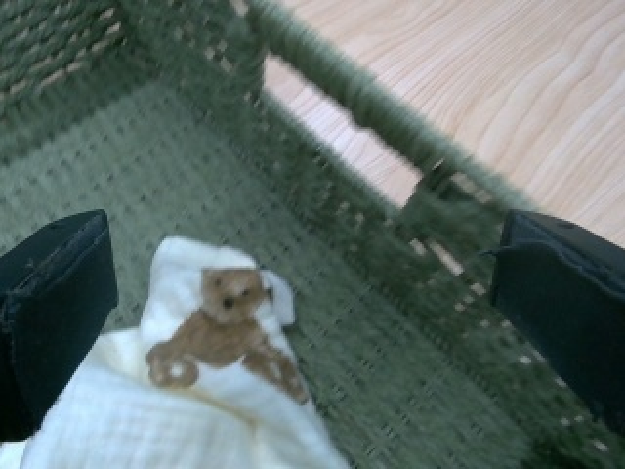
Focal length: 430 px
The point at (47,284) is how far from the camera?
about 2.6 inches
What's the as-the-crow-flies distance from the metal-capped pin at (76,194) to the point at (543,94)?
not found
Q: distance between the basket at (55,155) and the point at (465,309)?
about 9.4 inches
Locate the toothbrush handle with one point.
not found
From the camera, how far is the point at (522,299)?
about 3.6 inches
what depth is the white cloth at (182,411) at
about 6.3 inches
